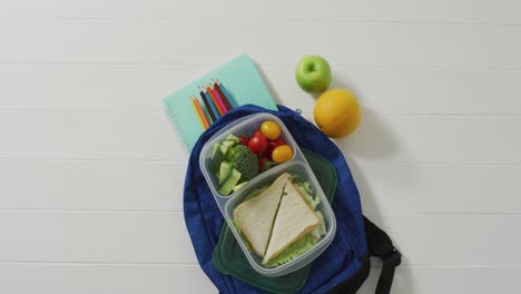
[request] How far is the plastic lunch box at (263, 180) from the orange fruit at (337, 113)? Reply in plain English.
[reply] Close to 158mm.
[request] Distance of the orange fruit from the lens? Reply in plain English.
[reply] About 959mm.
[request] depth of the spiral notebook
Reply in plain English.
[reply] The camera is 1036mm from the spiral notebook.
